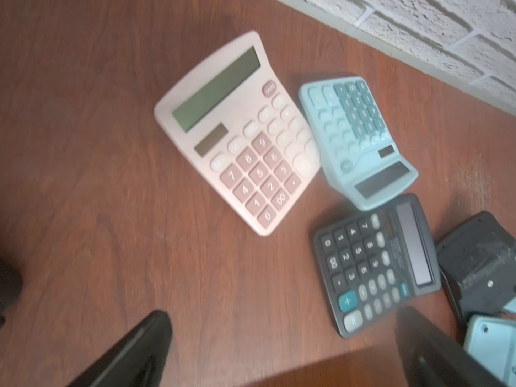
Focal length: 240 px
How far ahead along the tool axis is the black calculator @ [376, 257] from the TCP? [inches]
6.0
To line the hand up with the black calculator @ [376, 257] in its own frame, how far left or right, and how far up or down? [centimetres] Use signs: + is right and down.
(+10.9, +11.7)
